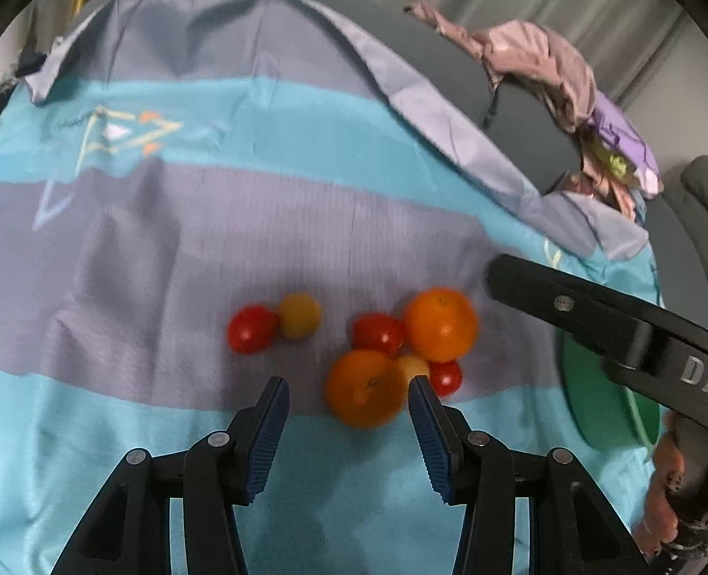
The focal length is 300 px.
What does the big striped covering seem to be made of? It seems to be made of soft fabric.
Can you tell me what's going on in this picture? A black two-fingered gripper is poised over a striped cloth with small red, yellow and orange round fruits on it, while a hand and a green container are partly visible at the right.
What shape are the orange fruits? Round, like small balls
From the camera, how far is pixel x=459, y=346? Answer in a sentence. Along the camera's viewing axis, pixel x=459, y=346 is 15.9 centimeters out.
